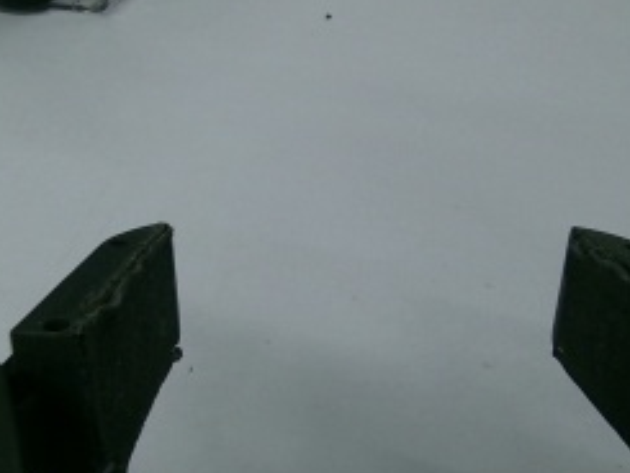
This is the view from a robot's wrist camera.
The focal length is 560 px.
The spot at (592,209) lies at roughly 7.0 inches from the camera.
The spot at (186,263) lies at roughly 6.7 inches from the camera.
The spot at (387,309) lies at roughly 6.1 inches from the camera.
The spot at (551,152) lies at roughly 7.7 inches from the camera.
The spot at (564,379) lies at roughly 5.4 inches from the camera.
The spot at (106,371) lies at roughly 2.8 inches from the camera.
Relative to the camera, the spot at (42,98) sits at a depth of 9.3 inches.
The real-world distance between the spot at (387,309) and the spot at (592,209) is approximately 3.1 inches.
